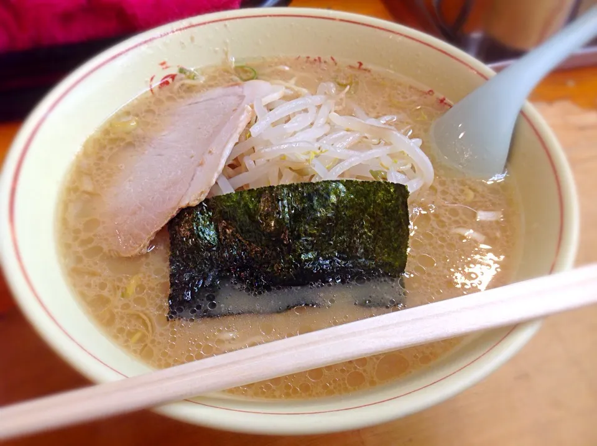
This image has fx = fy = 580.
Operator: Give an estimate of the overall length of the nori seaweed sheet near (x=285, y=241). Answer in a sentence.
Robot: Tip to tip, the nori seaweed sheet near (x=285, y=241) measures about 82 mm.
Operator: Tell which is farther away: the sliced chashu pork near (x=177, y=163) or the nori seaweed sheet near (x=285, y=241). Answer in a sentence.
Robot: Of the sliced chashu pork near (x=177, y=163) and the nori seaweed sheet near (x=285, y=241), the one sitting further away is the sliced chashu pork.
